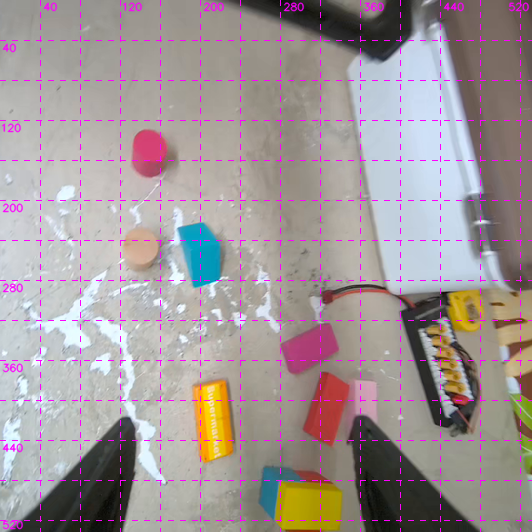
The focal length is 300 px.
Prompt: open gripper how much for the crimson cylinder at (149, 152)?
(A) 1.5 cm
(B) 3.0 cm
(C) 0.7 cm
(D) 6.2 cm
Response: (B) 3.0 cm

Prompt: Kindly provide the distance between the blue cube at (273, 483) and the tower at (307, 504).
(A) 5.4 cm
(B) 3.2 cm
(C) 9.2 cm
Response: (B) 3.2 cm

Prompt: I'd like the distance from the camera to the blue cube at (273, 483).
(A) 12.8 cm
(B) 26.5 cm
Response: (B) 26.5 cm

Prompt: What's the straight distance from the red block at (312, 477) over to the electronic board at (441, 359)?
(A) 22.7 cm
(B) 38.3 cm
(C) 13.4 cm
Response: (A) 22.7 cm

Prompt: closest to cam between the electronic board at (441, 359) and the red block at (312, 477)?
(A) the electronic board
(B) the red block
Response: (B) the red block

